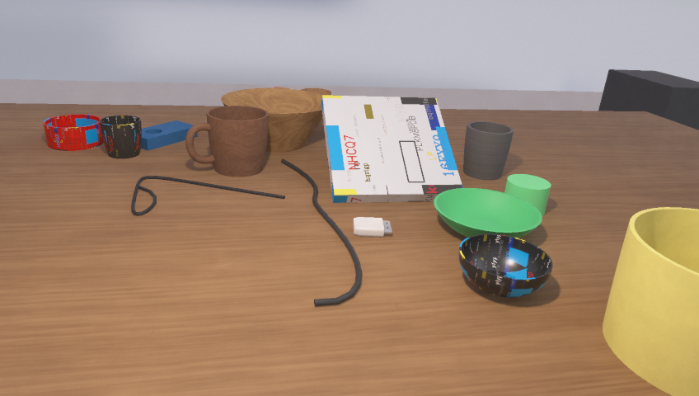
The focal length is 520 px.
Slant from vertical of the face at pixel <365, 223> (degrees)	89
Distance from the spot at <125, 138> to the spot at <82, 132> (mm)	80
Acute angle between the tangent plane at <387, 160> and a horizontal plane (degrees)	31
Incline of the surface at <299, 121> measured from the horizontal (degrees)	60
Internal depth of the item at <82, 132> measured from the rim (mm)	32
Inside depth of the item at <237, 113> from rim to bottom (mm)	77
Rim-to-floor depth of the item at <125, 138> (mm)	42
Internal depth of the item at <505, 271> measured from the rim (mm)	30
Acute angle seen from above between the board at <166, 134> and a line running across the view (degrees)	58
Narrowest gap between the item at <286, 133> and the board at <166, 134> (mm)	65
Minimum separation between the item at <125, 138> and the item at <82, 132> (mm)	29
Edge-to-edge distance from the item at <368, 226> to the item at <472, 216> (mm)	53
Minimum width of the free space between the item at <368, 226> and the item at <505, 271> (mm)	89
